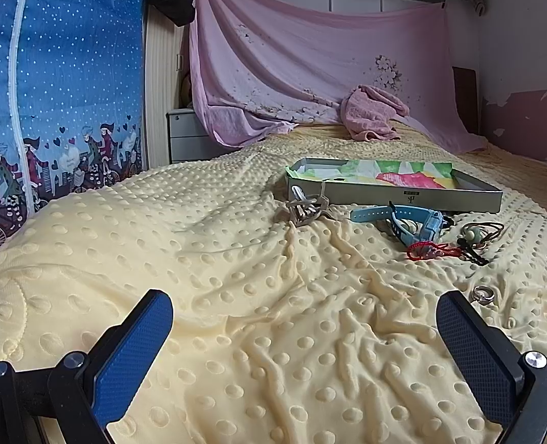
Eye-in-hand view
Q1. Is the gap between the camera and the point at (524,319) smaller than 0.1 m?
A1. no

Q2. Is the gap between the camera and the point at (159,380) smaller than 0.4 m?
A2. yes

Q3. Is the gap between the camera and the point at (393,51) smaller than 4.1 m?
A3. yes

